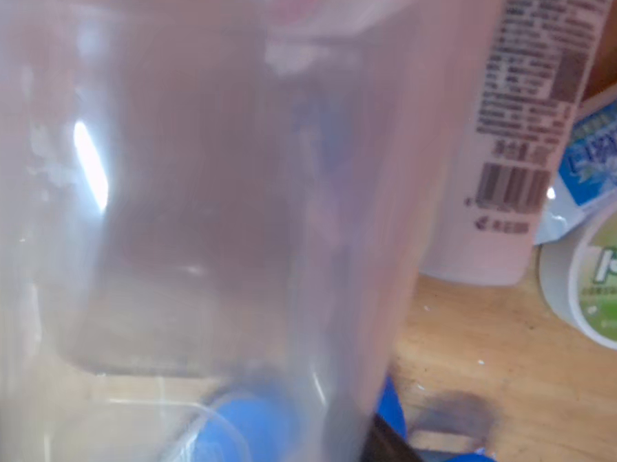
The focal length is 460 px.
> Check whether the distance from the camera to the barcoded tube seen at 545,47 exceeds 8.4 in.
no
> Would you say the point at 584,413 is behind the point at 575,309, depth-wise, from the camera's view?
yes
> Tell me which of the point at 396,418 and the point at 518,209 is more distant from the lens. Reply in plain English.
The point at 396,418 is further.
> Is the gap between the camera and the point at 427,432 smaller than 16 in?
yes
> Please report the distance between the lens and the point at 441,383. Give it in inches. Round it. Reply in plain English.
Approximately 7 in.
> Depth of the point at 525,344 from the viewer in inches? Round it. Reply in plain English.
Estimated at 7 in.
